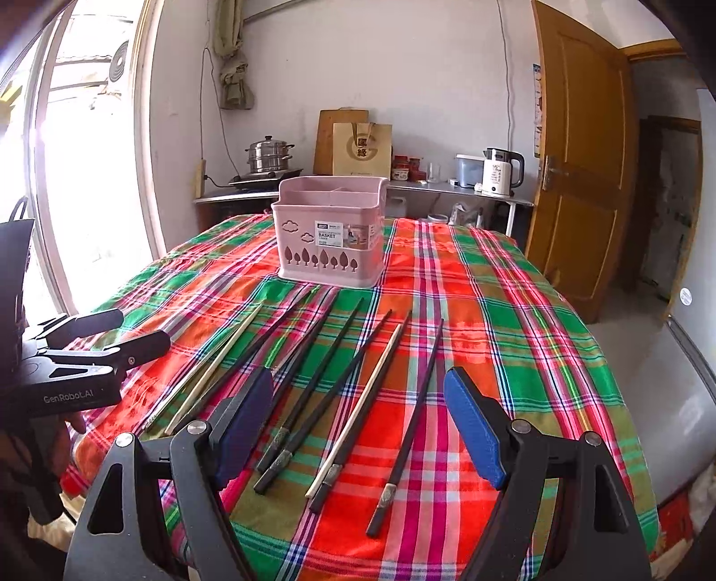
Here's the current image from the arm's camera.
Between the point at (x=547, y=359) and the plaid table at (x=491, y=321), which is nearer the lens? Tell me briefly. Going with the point at (x=547, y=359).
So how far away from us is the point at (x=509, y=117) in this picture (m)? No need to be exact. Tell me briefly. The camera is 1.23 metres from the point at (x=509, y=117).
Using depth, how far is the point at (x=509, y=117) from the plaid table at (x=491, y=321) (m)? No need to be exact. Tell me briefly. Approximately 1.69 metres.
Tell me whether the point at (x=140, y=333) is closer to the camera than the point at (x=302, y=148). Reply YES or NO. YES
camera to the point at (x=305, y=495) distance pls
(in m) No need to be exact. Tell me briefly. Close to 0.14 metres.
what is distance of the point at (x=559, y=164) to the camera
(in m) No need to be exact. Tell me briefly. Depth: 0.96 metres.
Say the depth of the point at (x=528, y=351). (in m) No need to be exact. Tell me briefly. 0.25 metres, roughly.
